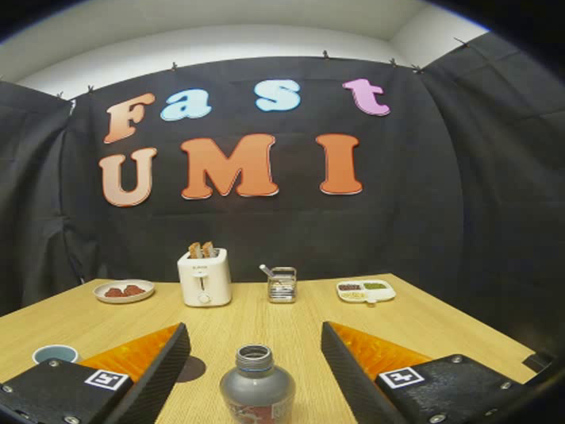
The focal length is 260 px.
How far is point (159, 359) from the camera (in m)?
0.10
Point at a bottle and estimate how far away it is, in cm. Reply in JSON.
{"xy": [257, 384], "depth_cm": 17.0}
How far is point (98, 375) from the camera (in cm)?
6.8
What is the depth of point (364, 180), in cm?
90.0
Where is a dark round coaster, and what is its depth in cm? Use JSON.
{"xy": [194, 368], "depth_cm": 41.5}
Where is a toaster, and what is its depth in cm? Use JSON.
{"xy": [204, 273], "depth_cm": 71.5}
